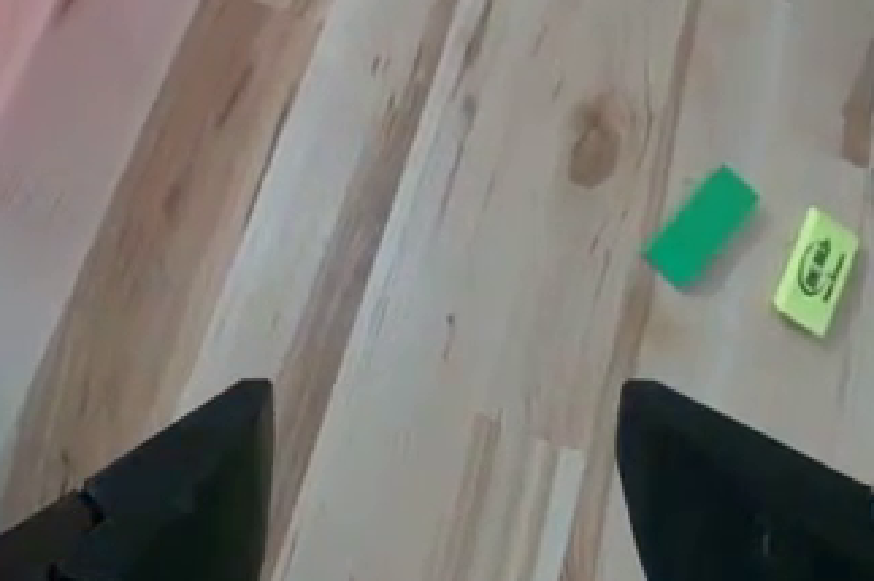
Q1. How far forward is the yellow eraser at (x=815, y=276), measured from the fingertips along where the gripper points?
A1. 21.0 cm

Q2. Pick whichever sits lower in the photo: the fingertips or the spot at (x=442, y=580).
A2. The spot at (x=442, y=580)

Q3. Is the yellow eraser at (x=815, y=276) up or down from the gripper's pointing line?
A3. Down

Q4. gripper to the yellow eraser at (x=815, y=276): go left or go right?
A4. Right

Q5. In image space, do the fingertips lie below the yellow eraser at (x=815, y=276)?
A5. Yes

